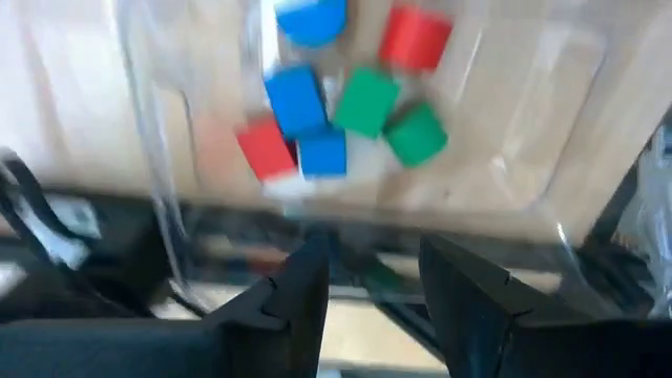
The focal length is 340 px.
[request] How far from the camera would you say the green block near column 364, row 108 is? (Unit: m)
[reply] 0.206 m
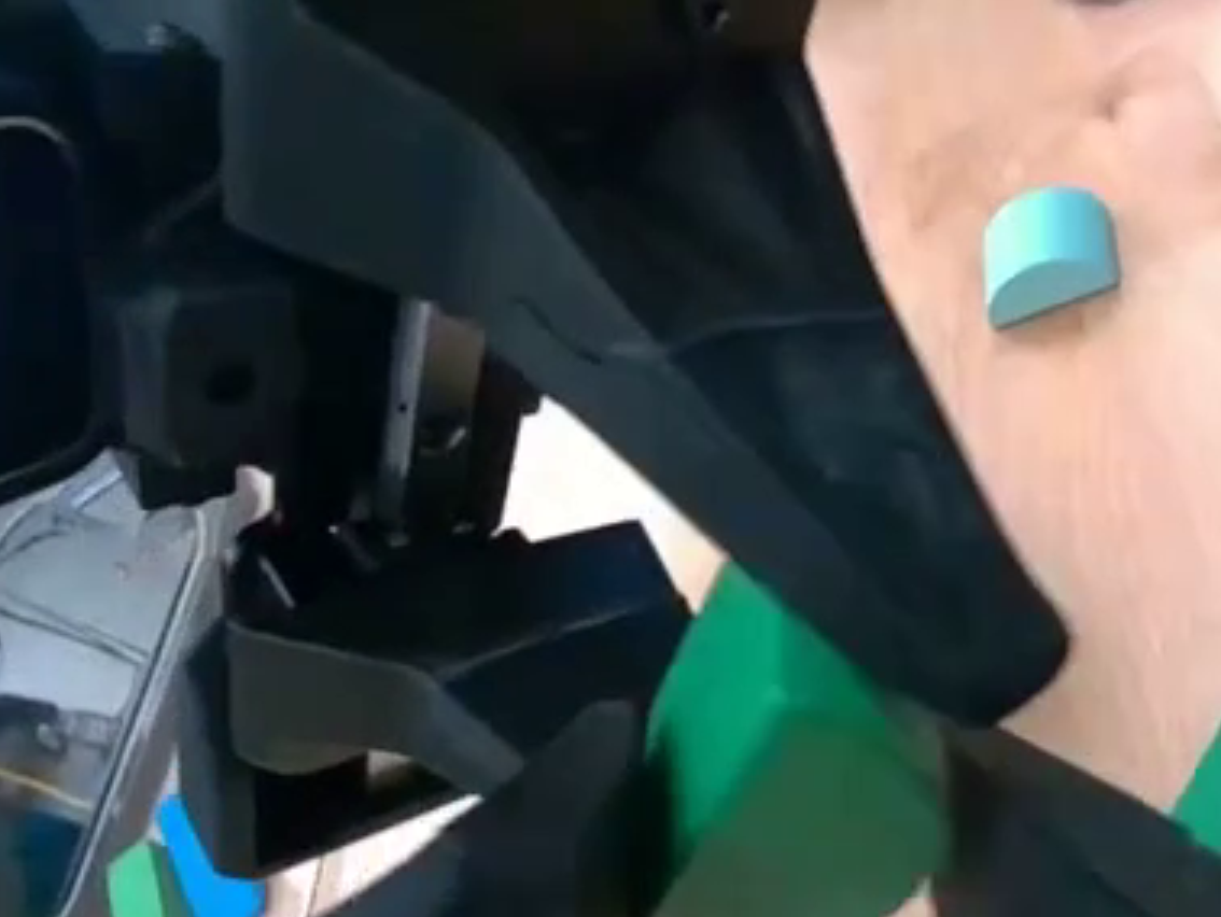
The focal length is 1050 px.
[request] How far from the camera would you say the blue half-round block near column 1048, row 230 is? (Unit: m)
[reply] 0.282 m
